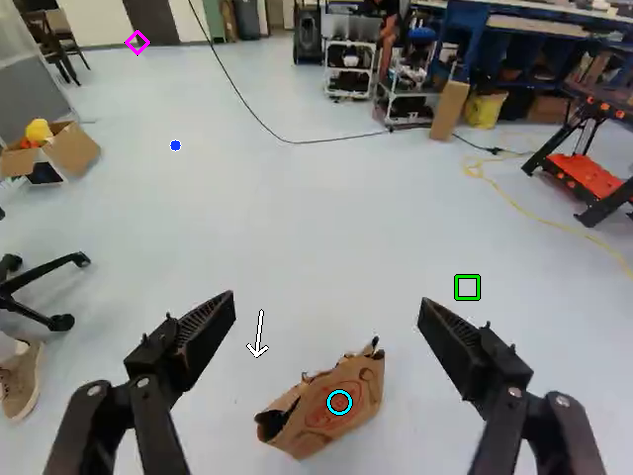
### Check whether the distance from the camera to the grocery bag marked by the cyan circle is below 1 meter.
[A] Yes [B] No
A

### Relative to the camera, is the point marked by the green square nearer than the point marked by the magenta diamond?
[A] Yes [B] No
A

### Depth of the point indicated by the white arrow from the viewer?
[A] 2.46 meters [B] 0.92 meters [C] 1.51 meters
B

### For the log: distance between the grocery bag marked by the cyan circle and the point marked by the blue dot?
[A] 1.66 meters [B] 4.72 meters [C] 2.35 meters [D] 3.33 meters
C

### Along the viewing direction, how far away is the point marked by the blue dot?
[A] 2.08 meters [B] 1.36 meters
A

